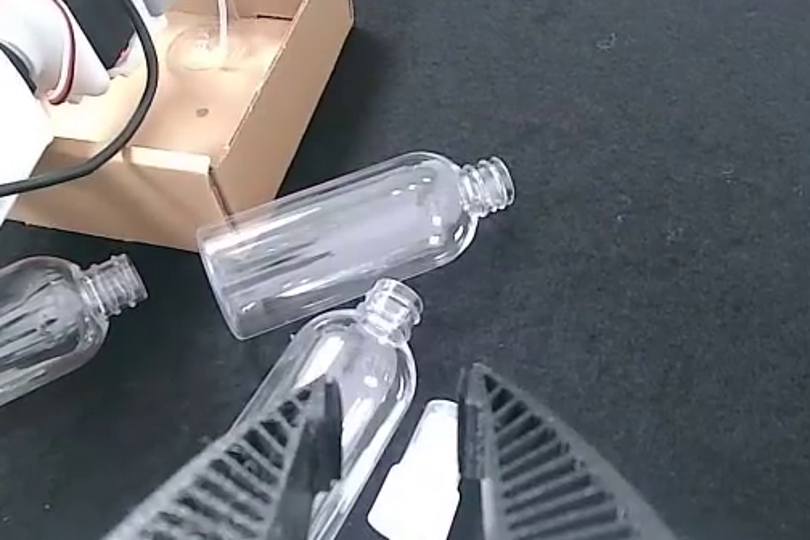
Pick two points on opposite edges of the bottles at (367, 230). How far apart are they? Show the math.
Actual span ≈ 11.1 cm
Endpoints: (213, 288), (511, 177)
Apparent span = √((511 - 213)² + (288 - 177)²) = 318 px
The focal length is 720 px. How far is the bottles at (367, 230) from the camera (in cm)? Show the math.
Distance from the camera = focal length × actual span / apparent span = 720 × 11.1 / 318 = 25.1 cm
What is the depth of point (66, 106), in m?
0.33
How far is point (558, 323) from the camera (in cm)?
25.0
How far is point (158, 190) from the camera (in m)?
0.25
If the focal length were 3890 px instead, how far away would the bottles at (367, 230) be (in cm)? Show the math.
Distance from the camera = focal length × actual span / apparent span = 3890 × 11.1 / 318 = 135.8 cm
